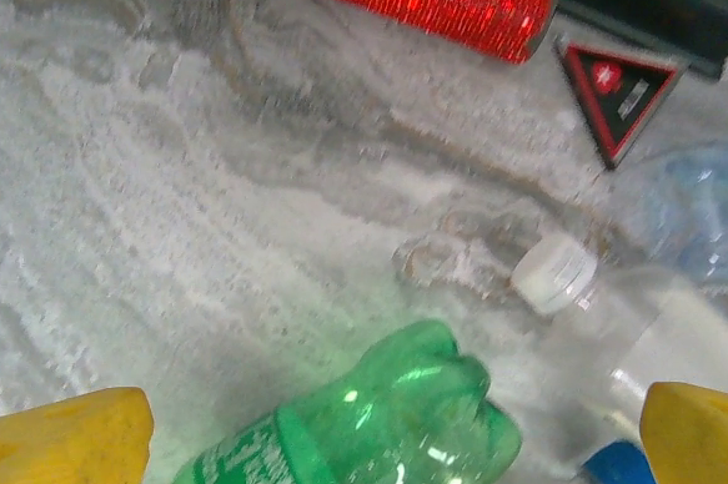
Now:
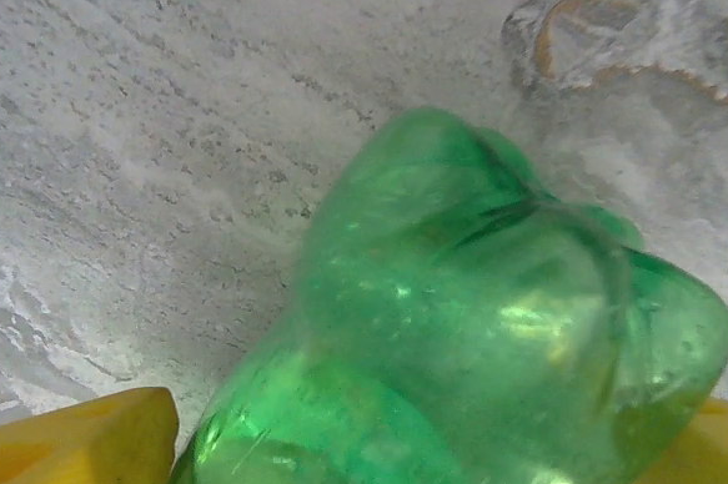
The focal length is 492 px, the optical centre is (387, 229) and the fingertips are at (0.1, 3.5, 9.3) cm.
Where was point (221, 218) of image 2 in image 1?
[235, 329]
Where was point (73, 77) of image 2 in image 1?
[176, 244]
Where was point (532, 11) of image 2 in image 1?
[405, 250]
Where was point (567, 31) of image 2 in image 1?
[420, 261]
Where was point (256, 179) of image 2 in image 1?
[262, 309]
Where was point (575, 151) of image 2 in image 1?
[423, 314]
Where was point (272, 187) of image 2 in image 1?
[270, 315]
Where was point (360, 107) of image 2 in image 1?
[323, 281]
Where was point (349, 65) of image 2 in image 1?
[322, 261]
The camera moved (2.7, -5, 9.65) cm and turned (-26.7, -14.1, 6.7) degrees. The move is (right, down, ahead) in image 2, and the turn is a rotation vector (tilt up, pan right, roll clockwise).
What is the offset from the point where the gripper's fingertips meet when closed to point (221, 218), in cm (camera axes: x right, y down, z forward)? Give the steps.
In image 1: (235, 329)
Lens distortion: small
With the camera's turn undone = (235, 329) rotated by (26.7, 14.1, -6.7) degrees = (360, 105)
Parallax in x = 360 - 221 = 139 px
Pixels from centre = 360 - 387 = -27 px
Depth = (focal length * move right - pixels from centre * move ahead) / parallax = (492 * 2.7 - (-27) * 9.65) / 139 = (1328.4 - (-260.55)) / 139 = 1588.95 / 139 = 11.4 cm
Right of the camera = (x - centre x) * depth / focal length = (221 - 387) * 11.4 / 492 = -3.8 cm
Down from the camera = (y - centre y) * depth / focal length = (218 - 229) * 11.4 / 492 = -0.3 cm
Offset = (right, down, depth) - fingertips = (-3.8, -0.3, 11.4) - (0.1, 3.5, 9.3) = (-3.9, -3.8, 2.1) cm
Between the fingers? no
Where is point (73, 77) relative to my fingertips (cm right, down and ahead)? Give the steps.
In image 1: (176, 244)
Lens distortion: small
With the camera's turn undone = (176, 244) rotated by (26.7, 14.1, -6.7) degrees = (287, 27)
Parallax in x = 287 - 73 = 214 px
Pixels from centre = 287 - 387 = -100 px
Depth = (focal length * move right - pixels from centre * move ahead) / parallax = (492 * 2.7 - (-100) * 9.65) / 214 = (1328.4 - (-965)) / 214 = 2293.4 / 214 = 10.7 cm
Right of the camera = (x - centre x) * depth / focal length = (73 - 387) * 10.7 / 492 = -6.8 cm
Down from the camera = (y - centre y) * depth / focal length = (77 - 229) * 10.7 / 492 = -3.3 cm
Offset = (right, down, depth) - fingertips = (-6.8, -3.3, 10.7) - (0.1, 3.5, 9.3) = (-6.9, -6.8, 1.4) cm
Between the fingers? no
